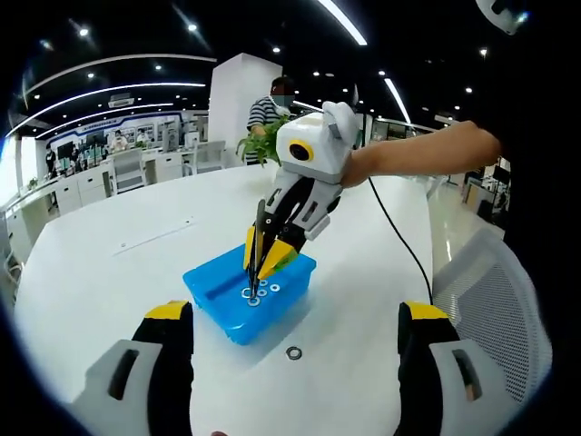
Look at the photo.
Operator: Could you estimate how far the spot at pixel [374, 84] is from the camera?
Options: 64 centimeters | 112 centimeters | 342 centimeters | 196 centimeters
Robot: 342 centimeters
Operator: Estimate the camera's range to the spot at pixel [308, 153].
Options: 27 centimeters | 18 centimeters
Robot: 18 centimeters
Operator: What's the z-distance of the spot at pixel [322, 99] from the camera?
Options: 1692 centimeters | 466 centimeters | 888 centimeters
Robot: 466 centimeters
Operator: How much extra distance from the camera does the spot at pixel [244, 123] have compared with the spot at pixel [316, 287]?
Options: 505 centimeters | 261 centimeters
Robot: 261 centimeters
Operator: Answer this for the image: the spot at pixel [173, 175] closer to the camera than the spot at pixel [241, 231]?
Options: Yes | No
Robot: No
Operator: What's the straight distance from the spot at pixel [316, 287] over to the spot at pixel [322, 99]?
Options: 1239 centimeters | 563 centimeters
Robot: 563 centimeters
